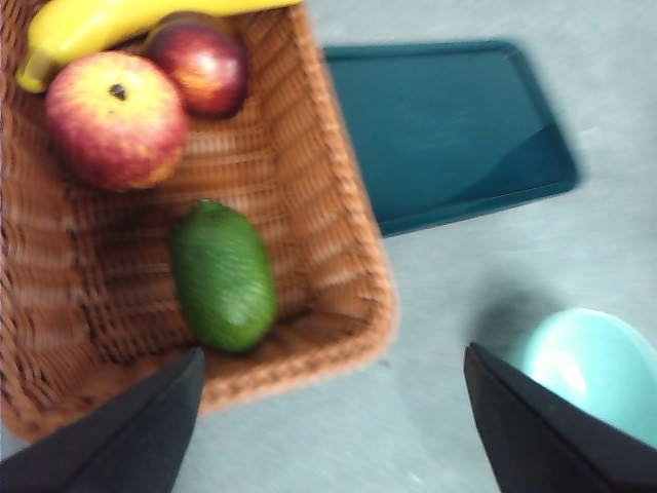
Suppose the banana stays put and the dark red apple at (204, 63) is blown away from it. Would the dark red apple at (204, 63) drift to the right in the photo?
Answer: yes
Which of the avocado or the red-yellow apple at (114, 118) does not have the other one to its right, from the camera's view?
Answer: the avocado
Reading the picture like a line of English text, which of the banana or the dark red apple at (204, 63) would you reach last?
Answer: the dark red apple
